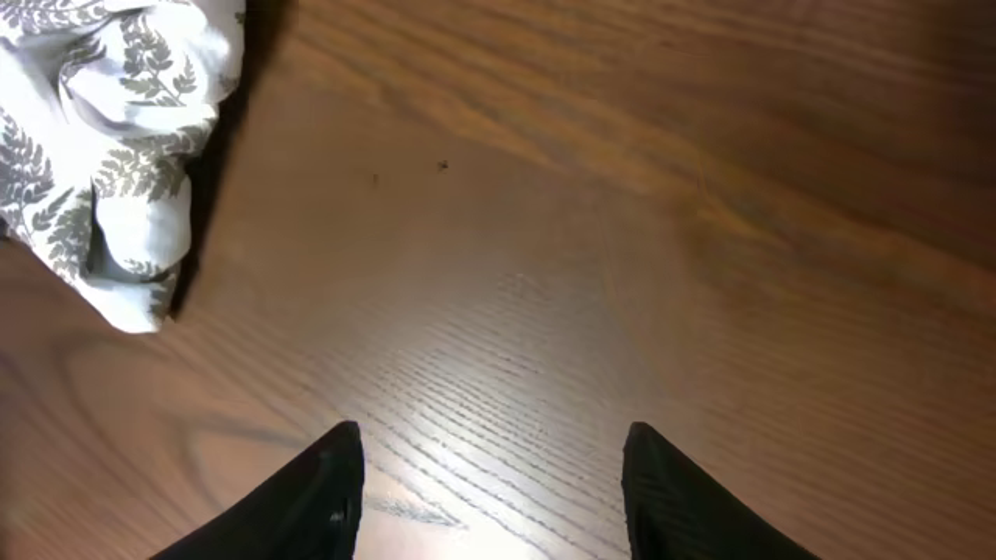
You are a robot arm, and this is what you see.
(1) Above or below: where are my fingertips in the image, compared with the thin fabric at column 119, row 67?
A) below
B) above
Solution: A)
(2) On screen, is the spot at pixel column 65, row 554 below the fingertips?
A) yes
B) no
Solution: A)
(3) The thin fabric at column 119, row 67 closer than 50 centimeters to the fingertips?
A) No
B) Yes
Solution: B)
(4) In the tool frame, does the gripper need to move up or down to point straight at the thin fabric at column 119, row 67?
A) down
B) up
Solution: B)
